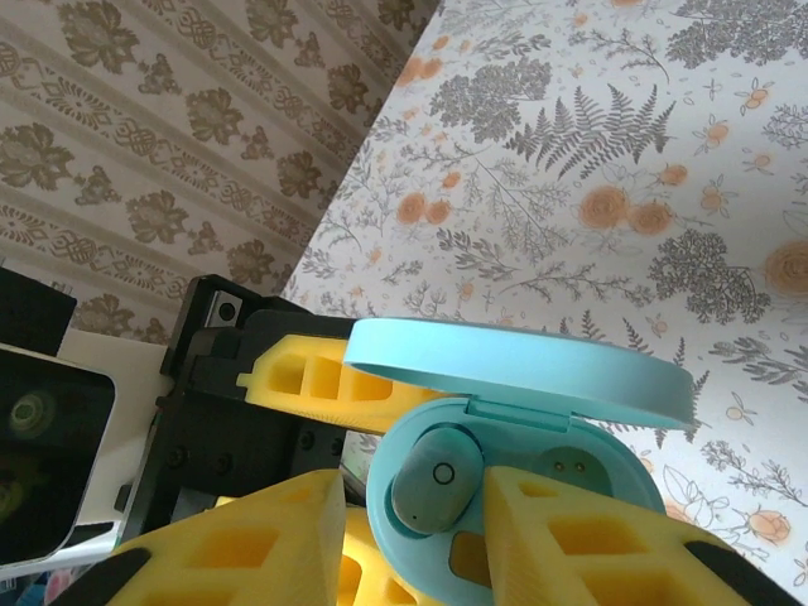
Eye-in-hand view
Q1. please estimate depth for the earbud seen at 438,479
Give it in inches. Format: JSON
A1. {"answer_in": 3.8}

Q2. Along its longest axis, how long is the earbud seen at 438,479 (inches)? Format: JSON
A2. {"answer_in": 0.9}

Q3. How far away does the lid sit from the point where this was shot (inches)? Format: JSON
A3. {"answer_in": 3.0}

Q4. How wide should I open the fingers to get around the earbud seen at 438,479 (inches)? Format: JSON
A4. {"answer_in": 0.6}

